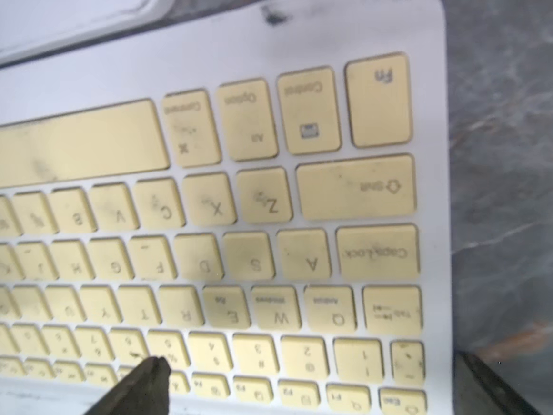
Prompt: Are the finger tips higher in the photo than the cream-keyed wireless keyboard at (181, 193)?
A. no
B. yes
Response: A.

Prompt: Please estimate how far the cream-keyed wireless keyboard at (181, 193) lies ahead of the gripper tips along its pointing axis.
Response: 1.7 centimetres

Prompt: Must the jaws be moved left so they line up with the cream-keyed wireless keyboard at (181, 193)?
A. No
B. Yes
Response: B.

